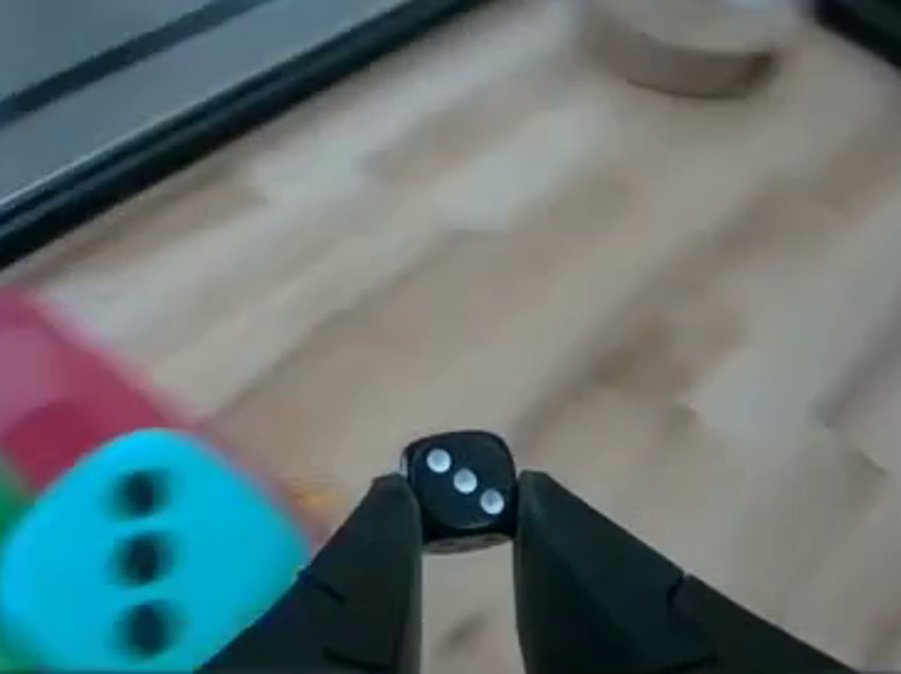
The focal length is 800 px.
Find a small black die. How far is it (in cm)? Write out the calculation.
Position in the image: (457, 467)
Endpoints: (452, 434), (474, 545)
Span in the image = √((474 − 452)² + (545 − 434)²) = 113 px
True span ≈ 1.5 cm
Depth = focal length × true span / span in the image = 800 × 1.5 / 113 = 10.6 cm
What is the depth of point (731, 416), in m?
0.38
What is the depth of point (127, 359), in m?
0.37
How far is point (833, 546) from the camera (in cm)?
34.7
